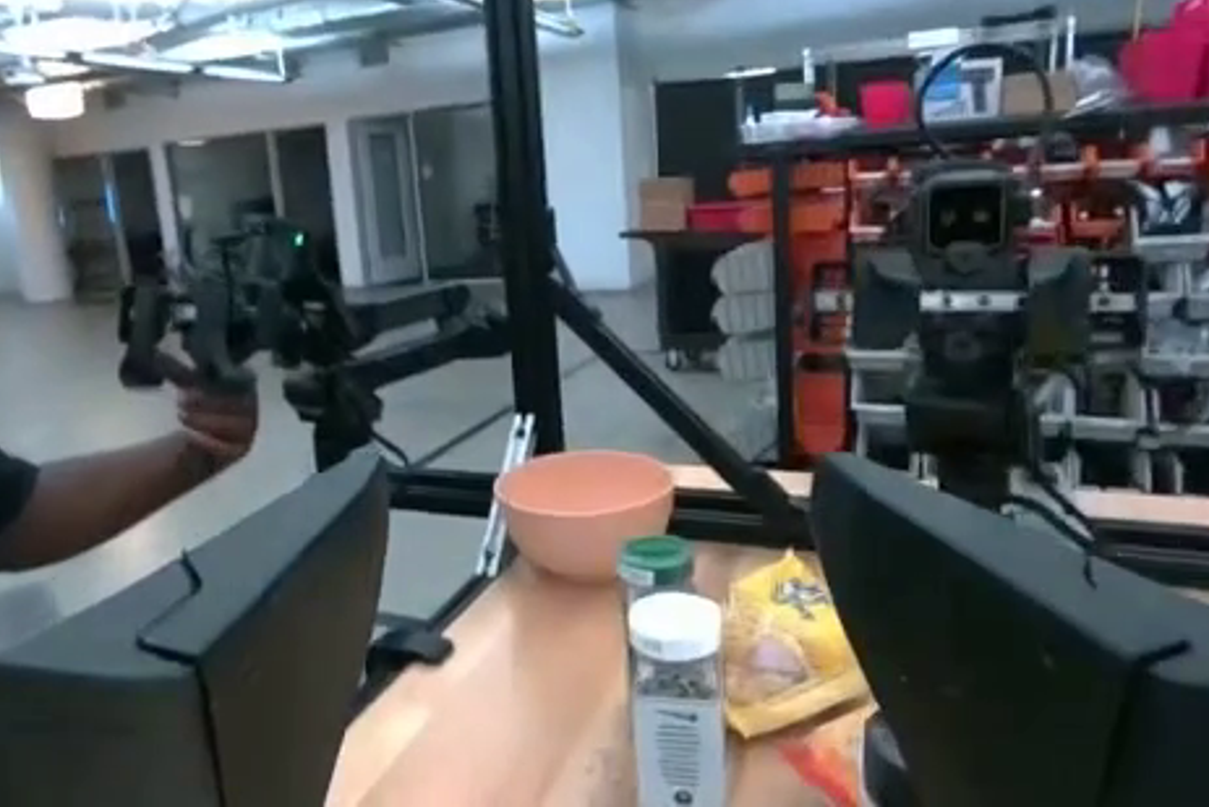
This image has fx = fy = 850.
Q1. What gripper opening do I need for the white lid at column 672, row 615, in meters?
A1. Approx. 0.044 m.

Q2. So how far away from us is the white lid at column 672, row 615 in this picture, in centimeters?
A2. Approx. 41.5 cm.

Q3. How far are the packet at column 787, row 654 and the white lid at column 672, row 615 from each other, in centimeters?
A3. Approx. 11.1 cm.

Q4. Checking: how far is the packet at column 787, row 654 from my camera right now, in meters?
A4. Approx. 0.481 m.

